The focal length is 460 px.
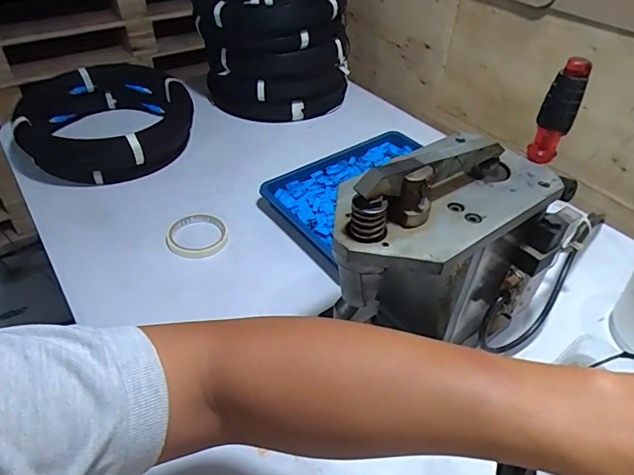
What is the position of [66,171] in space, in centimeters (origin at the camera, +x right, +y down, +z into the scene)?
(-41.6, -11.0, 75.5)

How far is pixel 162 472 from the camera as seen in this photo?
0.441 metres

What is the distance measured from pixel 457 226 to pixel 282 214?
373 millimetres

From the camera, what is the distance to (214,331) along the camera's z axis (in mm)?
308

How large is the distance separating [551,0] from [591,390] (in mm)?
759

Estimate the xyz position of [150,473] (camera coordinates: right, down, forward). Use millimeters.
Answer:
(-158, 225, 437)

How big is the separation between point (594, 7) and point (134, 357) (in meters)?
0.839

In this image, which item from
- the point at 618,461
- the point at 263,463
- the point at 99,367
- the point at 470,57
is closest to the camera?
the point at 618,461

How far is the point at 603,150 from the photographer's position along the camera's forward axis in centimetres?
81.5

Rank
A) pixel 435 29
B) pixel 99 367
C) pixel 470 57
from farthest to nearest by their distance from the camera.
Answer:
pixel 435 29 → pixel 470 57 → pixel 99 367

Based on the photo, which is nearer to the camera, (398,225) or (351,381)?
(351,381)

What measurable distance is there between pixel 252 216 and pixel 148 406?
0.528 metres

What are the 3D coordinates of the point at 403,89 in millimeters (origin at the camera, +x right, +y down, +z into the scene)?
(216, -371, 1137)

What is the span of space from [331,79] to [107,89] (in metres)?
0.448

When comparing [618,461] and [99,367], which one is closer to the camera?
[618,461]

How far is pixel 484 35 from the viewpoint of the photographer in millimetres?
893

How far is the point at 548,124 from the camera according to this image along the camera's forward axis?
465 mm

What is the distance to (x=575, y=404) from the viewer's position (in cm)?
23.1

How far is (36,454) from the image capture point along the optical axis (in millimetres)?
223

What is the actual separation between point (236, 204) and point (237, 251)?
12.0 centimetres

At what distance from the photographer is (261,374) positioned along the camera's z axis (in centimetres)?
27.6

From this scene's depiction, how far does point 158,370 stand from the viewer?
0.267m
